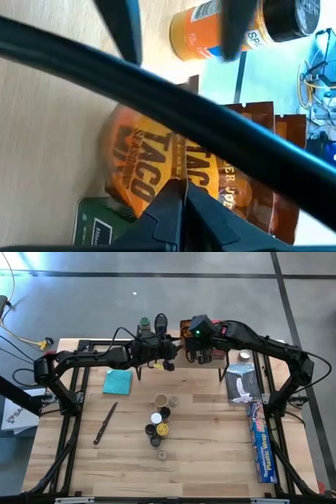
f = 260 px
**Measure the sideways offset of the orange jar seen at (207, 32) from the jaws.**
Estimate: 3.1 cm right.

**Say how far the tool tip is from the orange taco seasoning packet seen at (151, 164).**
roughly 2.1 cm

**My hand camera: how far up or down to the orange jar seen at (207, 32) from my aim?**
Nudge it 6.8 cm up.

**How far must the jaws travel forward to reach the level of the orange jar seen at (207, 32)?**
The orange jar seen at (207, 32): 13.6 cm.

